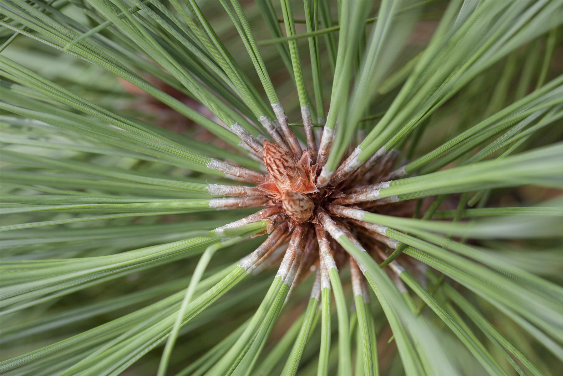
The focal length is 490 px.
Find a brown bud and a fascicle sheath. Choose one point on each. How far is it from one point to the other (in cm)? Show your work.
Brown bud: pixel (284, 168), depth: about 9.0 cm
Fascicle sheath: pixel (250, 218), depth: about 9.5 cm
Offset in the image plane: about 1.2 cm
Depth offset = 9.5 - 9.0 = 0.5 cm
Distance = sqrt(offset in the image plane^2 + depth offset^2) = sqrt(1.2^2 + 0.5^2) = 1.3 cm
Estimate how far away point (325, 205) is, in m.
0.099
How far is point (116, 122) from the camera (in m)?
0.092
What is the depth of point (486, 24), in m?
0.079
